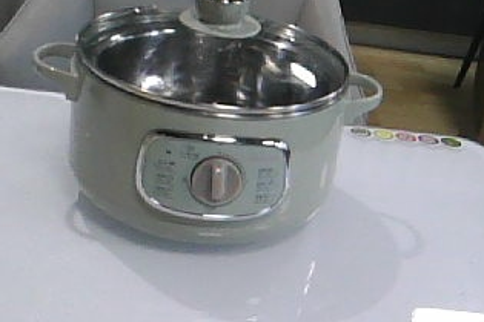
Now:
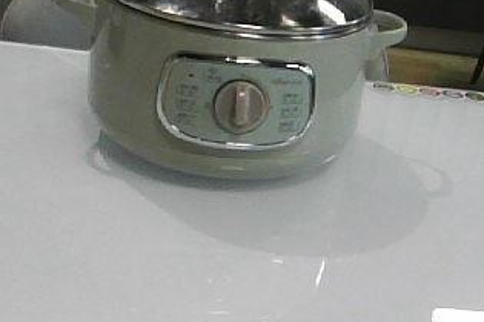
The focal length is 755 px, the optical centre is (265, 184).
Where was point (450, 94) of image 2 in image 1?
[426, 139]
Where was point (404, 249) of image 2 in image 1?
[374, 318]
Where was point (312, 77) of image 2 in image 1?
[287, 151]
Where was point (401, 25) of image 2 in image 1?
[377, 90]
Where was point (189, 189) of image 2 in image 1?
[167, 253]
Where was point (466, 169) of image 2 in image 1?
[438, 226]
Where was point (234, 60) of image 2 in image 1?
[211, 138]
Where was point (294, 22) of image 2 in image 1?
[271, 91]
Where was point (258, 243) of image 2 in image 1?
[233, 314]
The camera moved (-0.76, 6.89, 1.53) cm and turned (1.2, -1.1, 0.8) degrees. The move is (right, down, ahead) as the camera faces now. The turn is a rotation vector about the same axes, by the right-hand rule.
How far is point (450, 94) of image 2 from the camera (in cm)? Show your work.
In image 1: (426, 139)
Lens distortion: small
Corrected for the turn = (426, 139) rotated by (-1.2, 1.1, -0.8) degrees = (441, 152)
Shift in y = 152 − 94 = 58 px
Pixels from centre = 152 − 184 = -32 px
Depth = (focal length × move down − pixels from centre × move ahead) ÷ shift = (755 × 6.89 − (-32) × 1.53) ÷ 58 = (5201.95 − (-48.96)) ÷ 58 = 5250.91 ÷ 58 = 90.5 cm
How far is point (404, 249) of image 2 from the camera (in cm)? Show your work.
In image 1: (374, 318)
Lens distortion: small
Corrected for the turn = (374, 318) rotated by (-1.2, 1.1, -0.8) degrees = (391, 333)
Shift in y = 333 − 249 = 84 px
Pixels from centre = 333 − 184 = 149 px
Depth = (focal length × move down − pixels from centre × move ahead) ÷ shift = (755 × 6.89 − 149 × 1.53) ÷ 84 = (5201.95 − 227.97) ÷ 84 = 4973.98 ÷ 84 = 59.2 cm
